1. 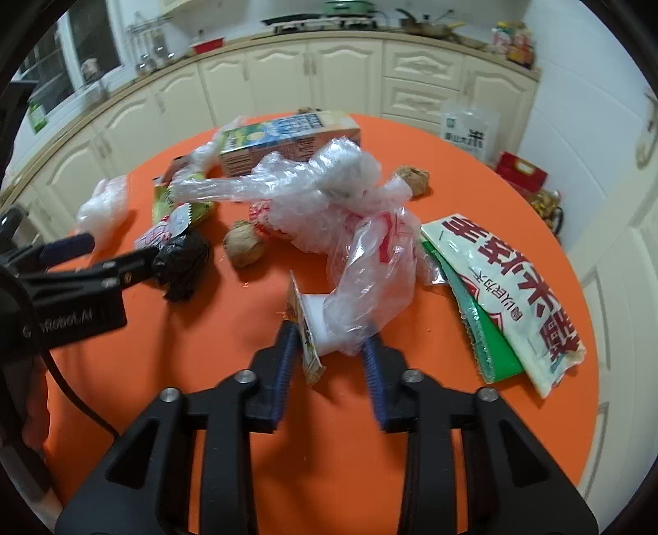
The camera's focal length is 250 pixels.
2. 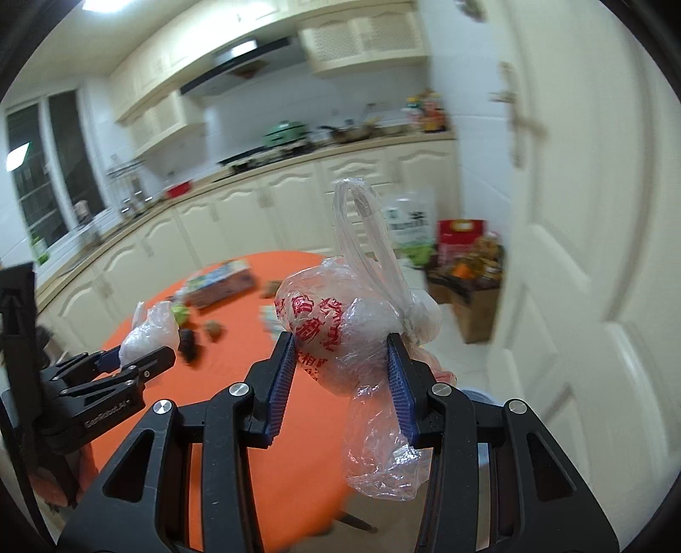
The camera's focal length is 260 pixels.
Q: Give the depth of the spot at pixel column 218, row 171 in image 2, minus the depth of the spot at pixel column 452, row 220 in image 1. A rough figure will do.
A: 71 inches
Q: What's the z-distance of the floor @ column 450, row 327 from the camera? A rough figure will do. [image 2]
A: 43 inches
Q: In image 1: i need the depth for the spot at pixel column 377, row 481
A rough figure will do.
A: 3 inches
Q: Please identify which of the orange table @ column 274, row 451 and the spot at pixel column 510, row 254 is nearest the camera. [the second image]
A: the orange table @ column 274, row 451
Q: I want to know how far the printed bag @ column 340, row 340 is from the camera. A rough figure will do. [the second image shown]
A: 5 inches
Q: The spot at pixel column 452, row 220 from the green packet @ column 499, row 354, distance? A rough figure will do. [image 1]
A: 4 inches
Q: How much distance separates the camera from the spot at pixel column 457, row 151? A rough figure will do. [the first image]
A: 8 inches
